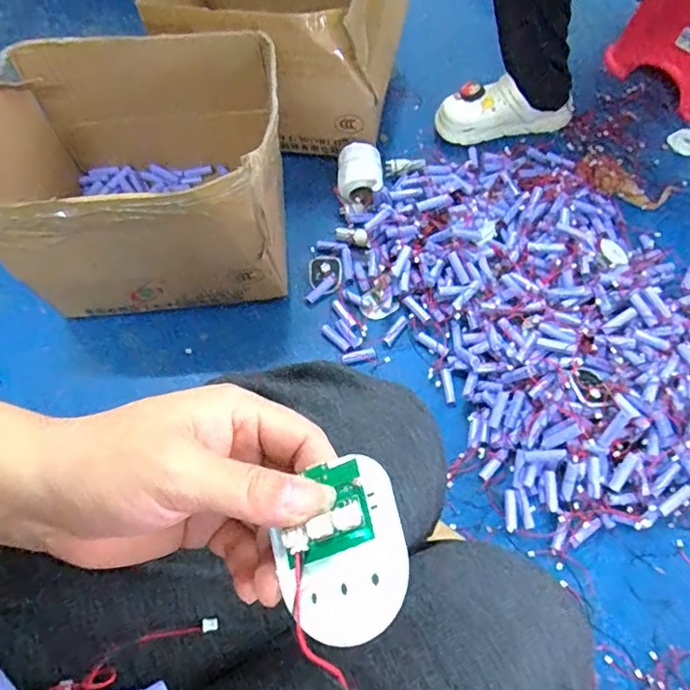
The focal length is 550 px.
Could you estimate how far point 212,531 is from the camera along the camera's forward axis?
0.745 feet

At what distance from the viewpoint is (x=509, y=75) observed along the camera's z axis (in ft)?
2.98

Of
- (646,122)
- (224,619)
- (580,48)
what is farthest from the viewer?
(580,48)

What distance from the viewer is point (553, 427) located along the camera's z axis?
2.276 ft

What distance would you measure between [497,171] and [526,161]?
5.5cm

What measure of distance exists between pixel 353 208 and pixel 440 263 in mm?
175

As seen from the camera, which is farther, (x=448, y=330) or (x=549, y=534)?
(x=448, y=330)

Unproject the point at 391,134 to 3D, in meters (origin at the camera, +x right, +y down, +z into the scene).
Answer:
(0.082, -0.368, 0.956)

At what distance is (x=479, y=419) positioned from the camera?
0.74 metres

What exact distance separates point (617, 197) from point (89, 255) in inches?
31.67

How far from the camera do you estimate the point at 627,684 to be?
0.62 meters

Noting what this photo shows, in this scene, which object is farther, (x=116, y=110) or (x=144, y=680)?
(x=116, y=110)

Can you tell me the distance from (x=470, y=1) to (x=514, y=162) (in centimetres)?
54.3

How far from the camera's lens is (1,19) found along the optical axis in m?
1.22

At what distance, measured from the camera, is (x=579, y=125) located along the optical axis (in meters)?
0.98

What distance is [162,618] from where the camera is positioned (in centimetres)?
27.7

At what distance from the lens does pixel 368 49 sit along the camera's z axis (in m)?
0.79

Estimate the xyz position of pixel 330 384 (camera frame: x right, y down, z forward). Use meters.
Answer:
(-0.008, 0.023, 0.323)

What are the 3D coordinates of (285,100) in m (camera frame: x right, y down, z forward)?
(-0.092, -0.379, 0.847)

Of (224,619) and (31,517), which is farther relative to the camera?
(224,619)

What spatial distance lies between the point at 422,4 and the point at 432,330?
777 mm

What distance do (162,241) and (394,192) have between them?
15.15 inches

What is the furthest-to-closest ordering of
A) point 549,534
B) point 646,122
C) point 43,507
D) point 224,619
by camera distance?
point 646,122, point 549,534, point 224,619, point 43,507
